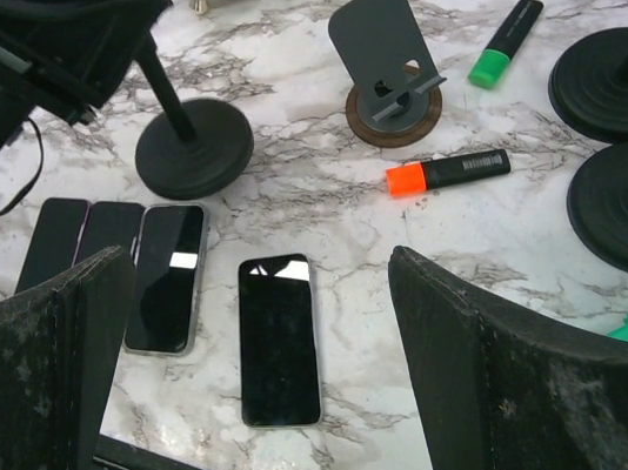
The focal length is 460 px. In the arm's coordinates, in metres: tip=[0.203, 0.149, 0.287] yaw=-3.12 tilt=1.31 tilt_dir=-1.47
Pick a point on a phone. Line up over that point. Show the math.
Phone: at (276, 319)
Where the gripper would land: (366, 351)
Offset right in the picture ≈ -0.075 m
Offset up in the picture ≈ 0.031 m
Picture right, in the arm's axes = (cos(yaw), sin(yaw)) = (cos(-3.12), sin(-3.12)) = (-1.000, -0.022)
Picture up, in the arm's axes = (-sin(yaw), cos(yaw)) = (0.022, -1.000)
Move = offset right × picture right + offset up × picture up = -0.075 × (-1.000, -0.022) + 0.031 × (0.022, -1.000) = (0.076, -0.029) m
Goal = tip + move = (0.203, 0.149) + (0.076, -0.029) = (0.279, 0.120) m
Distance to move = √(0.076² + (-0.029)²) = 0.081 m
Lined up before the move (within 0.02 m)? 0.081 ≥ 0.02, so no
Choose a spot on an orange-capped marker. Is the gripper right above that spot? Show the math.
Orange-capped marker: at (418, 178)
Where the gripper would land: (366, 351)
Offset right in the picture ≈ 0.062 m
Offset up in the picture ≈ 0.144 m
Picture right, in the arm's axes = (cos(yaw), sin(yaw)) = (cos(-3.12), sin(-3.12)) = (-1.000, -0.022)
Picture up, in the arm's axes = (-sin(yaw), cos(yaw)) = (0.022, -1.000)
Move = offset right × picture right + offset up × picture up = 0.062 × (-1.000, -0.022) + 0.144 × (0.022, -1.000) = (-0.059, -0.145) m
Goal = tip + move = (0.203, 0.149) + (-0.059, -0.145) = (0.144, 0.004) m
Distance to move = √((-0.059)² + (-0.145)²) = 0.157 m
Lined up (within 0.02 m)? 0.157 ≥ 0.02, so no
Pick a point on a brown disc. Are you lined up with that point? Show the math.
Brown disc: at (375, 138)
Where the gripper would land: (366, 351)
Offset right in the picture ≈ 0.029 m
Offset up in the picture ≈ 0.196 m
Picture right, in the arm's axes = (cos(yaw), sin(yaw)) = (cos(-3.12), sin(-3.12)) = (-1.000, -0.022)
Picture up, in the arm's axes = (-sin(yaw), cos(yaw)) = (0.022, -1.000)
Move = offset right × picture right + offset up × picture up = 0.029 × (-1.000, -0.022) + 0.196 × (0.022, -1.000) = (-0.025, -0.197) m
Goal = tip + move = (0.203, 0.149) + (-0.025, -0.197) = (0.178, -0.048) m
Distance to move = √((-0.025)² + (-0.197)²) = 0.199 m
Lined up (within 0.02 m)? 0.199 ≥ 0.02, so no
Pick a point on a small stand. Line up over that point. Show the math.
Small stand: at (394, 102)
Where the gripper would land: (366, 351)
Offset right in the picture ≈ 0.051 m
Offset up in the picture ≈ 0.199 m
Picture right, in the arm's axes = (cos(yaw), sin(yaw)) = (cos(-3.12), sin(-3.12)) = (-1.000, -0.022)
Picture up, in the arm's axes = (-sin(yaw), cos(yaw)) = (0.022, -1.000)
Move = offset right × picture right + offset up × picture up = 0.051 × (-1.000, -0.022) + 0.199 × (0.022, -1.000) = (-0.047, -0.200) m
Goal = tip + move = (0.203, 0.149) + (-0.047, -0.200) = (0.156, -0.051) m
Distance to move = √((-0.047)² + (-0.200)²) = 0.205 m
Lined up before the move (within 0.02 m)? 0.205 ≥ 0.02, so no
